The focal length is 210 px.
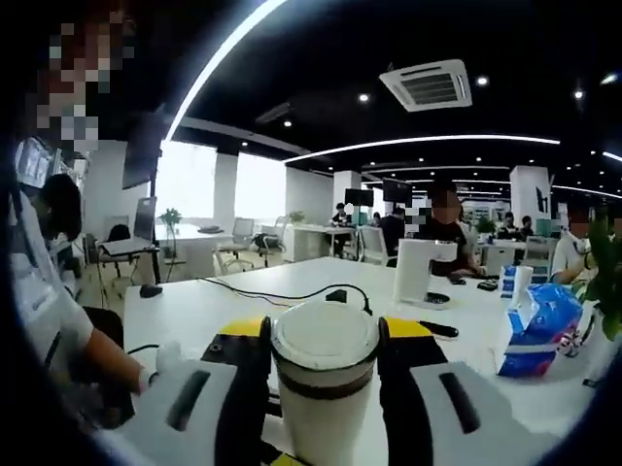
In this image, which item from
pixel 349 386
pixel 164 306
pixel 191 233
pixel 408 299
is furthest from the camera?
pixel 191 233

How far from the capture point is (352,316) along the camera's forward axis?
0.10 meters

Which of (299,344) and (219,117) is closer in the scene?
(299,344)

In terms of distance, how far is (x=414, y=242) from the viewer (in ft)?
2.03

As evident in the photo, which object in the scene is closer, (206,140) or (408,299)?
(408,299)

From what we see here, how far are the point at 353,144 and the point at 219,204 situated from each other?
363.6 cm

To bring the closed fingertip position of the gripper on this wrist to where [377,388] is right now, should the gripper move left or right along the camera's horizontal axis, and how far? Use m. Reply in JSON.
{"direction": "right", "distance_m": 0.083}

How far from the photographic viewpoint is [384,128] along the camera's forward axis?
3.81 metres

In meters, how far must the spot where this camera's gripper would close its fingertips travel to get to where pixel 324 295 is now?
0.60

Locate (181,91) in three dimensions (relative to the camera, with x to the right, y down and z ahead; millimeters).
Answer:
(-2217, -2148, 2133)

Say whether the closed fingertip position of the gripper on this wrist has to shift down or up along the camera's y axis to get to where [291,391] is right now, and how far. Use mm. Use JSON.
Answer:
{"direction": "down", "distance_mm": 32}

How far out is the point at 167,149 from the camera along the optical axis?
351.8cm

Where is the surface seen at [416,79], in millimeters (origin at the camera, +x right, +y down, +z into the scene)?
(1105, -1720, 1725)

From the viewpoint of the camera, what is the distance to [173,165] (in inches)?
145.24

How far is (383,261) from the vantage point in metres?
2.31

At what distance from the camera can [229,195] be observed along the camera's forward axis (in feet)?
16.12

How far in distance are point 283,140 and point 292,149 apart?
40.4 centimetres

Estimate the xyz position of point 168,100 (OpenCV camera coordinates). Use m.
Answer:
(-2.574, -2.139, 2.222)

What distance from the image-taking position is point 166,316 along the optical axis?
401mm

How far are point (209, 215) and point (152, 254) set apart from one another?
4075 mm

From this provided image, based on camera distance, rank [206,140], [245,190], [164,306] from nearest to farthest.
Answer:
[164,306] < [206,140] < [245,190]

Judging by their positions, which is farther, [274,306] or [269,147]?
[269,147]

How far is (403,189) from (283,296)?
3.06 metres

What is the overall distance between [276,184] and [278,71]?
392.7 centimetres

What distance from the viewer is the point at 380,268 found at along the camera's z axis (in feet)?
3.68

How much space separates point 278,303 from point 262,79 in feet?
10.30

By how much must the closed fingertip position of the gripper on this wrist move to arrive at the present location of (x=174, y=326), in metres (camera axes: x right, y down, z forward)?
(-0.374, 0.192, 0.237)
